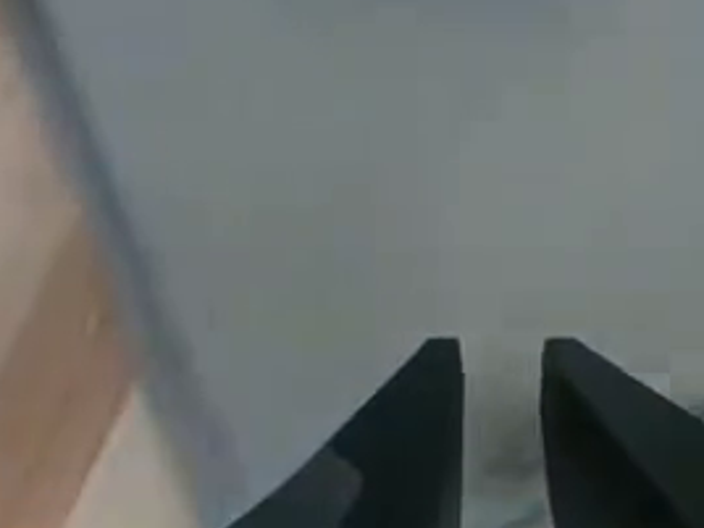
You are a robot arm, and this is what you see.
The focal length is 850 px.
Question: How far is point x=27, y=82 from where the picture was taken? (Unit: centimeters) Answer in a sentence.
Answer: It's roughly 15.6 cm from the lens.

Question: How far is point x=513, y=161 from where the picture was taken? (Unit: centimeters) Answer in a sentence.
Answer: It's roughly 14.7 cm from the lens.

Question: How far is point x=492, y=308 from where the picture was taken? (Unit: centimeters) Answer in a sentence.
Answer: It's roughly 14.2 cm from the lens.

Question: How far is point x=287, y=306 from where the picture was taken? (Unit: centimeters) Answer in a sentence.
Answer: It's roughly 14.5 cm from the lens.

